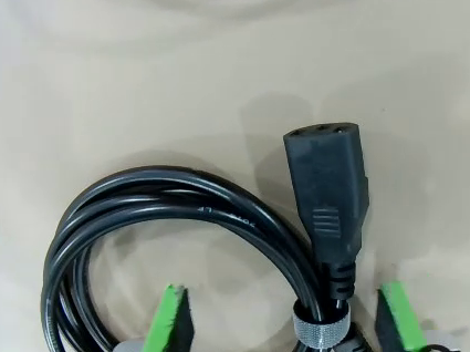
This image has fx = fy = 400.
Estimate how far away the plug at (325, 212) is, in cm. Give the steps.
True size ≈ 2.2 cm
Opposite edges: (300, 217), (368, 206)
Size in pixels = sqrt((368 - 300)^2 + (217 - 206)^2) = 69 px
Depth = focal length * true size / size in pixels = 400 * 2.2 / 69 = 12.8 cm
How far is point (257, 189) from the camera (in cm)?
14.5
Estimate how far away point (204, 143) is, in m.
0.139
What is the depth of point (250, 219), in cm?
13.3
